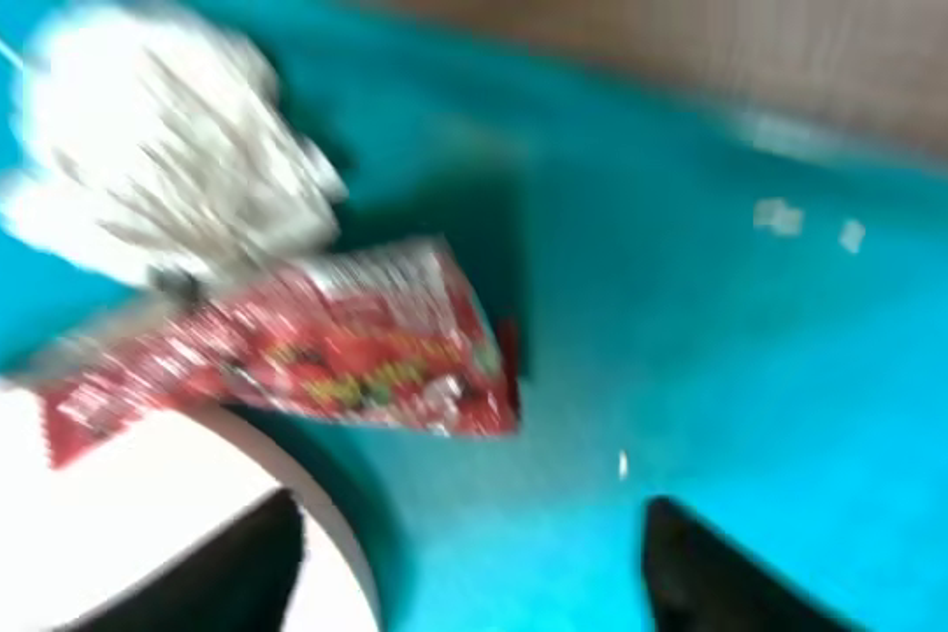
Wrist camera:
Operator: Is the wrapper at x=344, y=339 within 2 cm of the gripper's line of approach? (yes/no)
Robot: No.
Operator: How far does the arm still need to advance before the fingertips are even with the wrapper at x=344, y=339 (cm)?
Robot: 5.5 cm.
